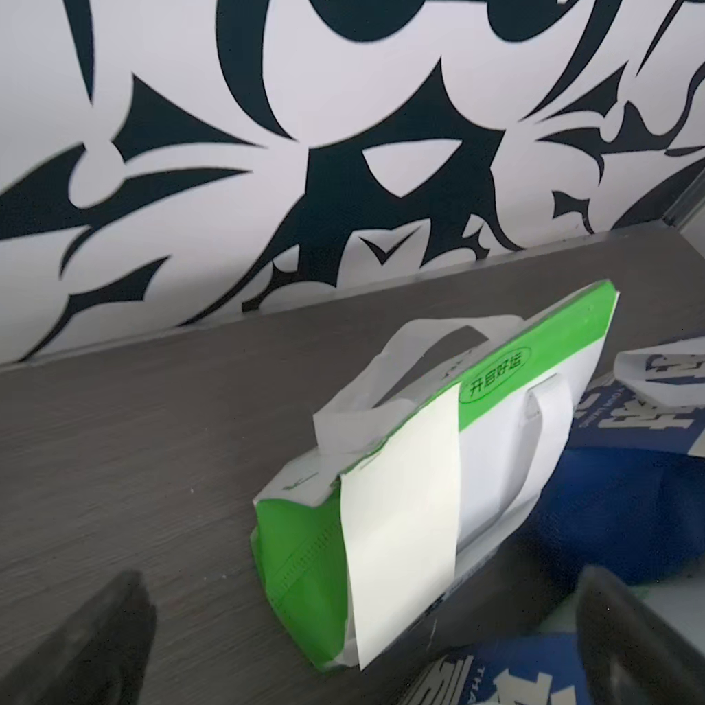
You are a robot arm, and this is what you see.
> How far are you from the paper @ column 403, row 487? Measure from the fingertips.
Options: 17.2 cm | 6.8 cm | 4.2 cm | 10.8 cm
10.8 cm
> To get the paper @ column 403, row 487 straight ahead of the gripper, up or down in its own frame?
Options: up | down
down
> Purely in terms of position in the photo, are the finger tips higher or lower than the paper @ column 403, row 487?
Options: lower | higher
lower
